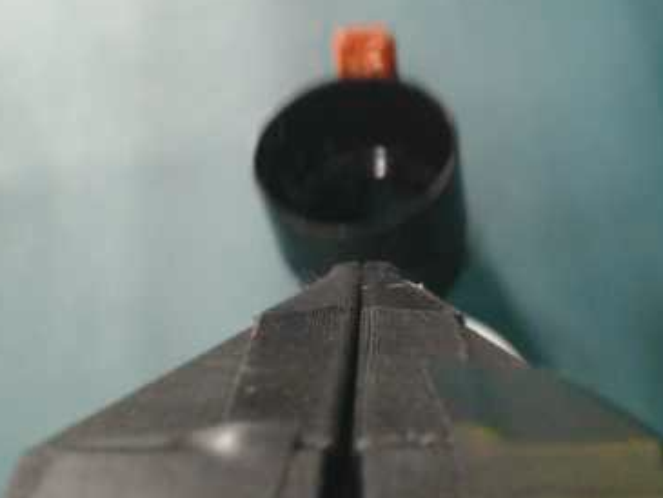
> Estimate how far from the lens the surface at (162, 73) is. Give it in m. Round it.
0.53 metres, roughly.
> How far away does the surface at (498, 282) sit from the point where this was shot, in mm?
424 millimetres, roughly.
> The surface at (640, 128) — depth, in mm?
Maybe 463 millimetres.
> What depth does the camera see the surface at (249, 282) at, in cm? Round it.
That's 44 centimetres.
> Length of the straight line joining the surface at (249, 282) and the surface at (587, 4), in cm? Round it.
I get 21 centimetres.
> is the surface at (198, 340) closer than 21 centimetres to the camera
No.
